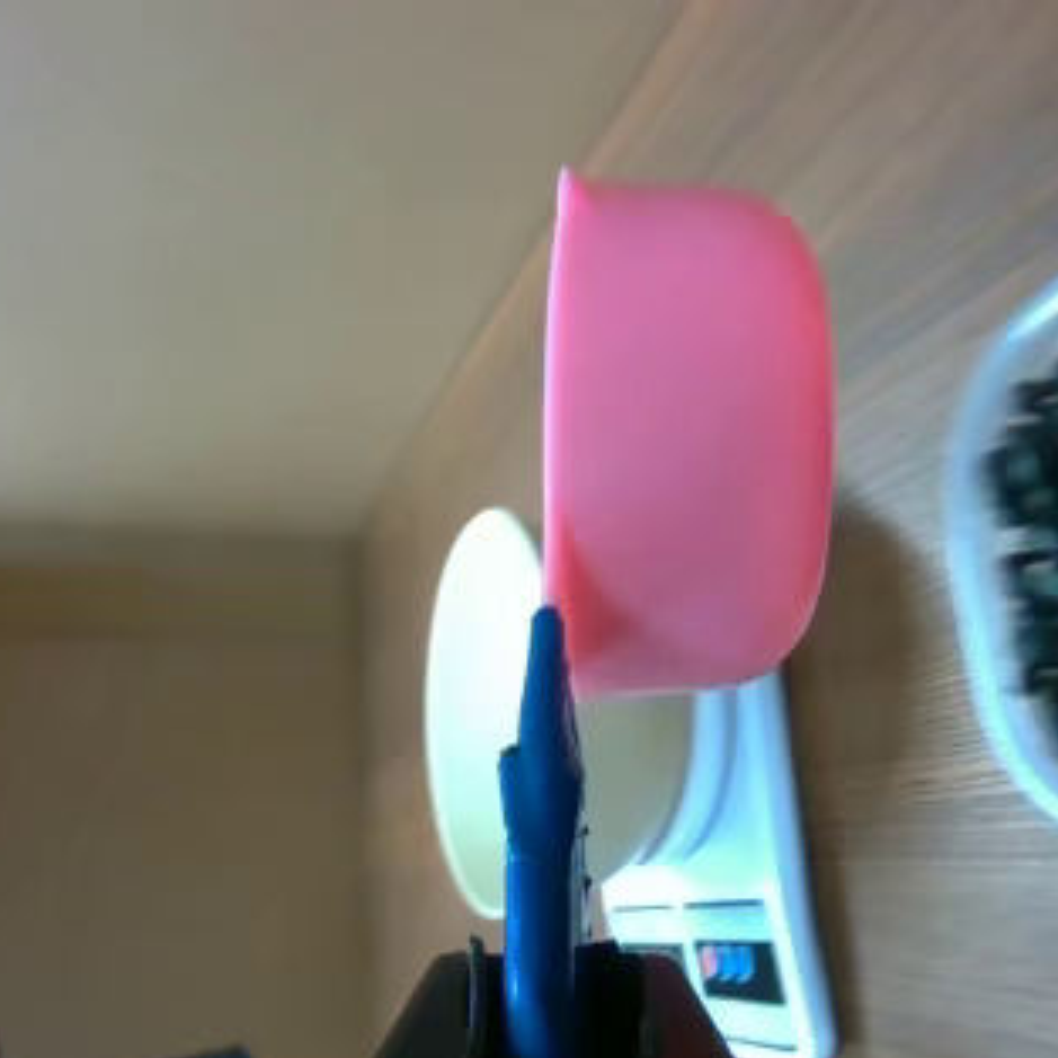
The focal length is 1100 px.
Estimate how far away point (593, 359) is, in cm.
13.0
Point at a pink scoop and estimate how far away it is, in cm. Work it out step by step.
Position in the image: (684, 305)
Endpoints: (687, 190), (687, 687)
Size in the image = 687 - 190 = 497 px
Physical size ~ 6.1 cm
Distance = focal length * physical size / size in the image = 1100 * 6.1 / 497 = 13.5 cm
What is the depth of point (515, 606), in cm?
51.2
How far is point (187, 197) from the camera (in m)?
0.638
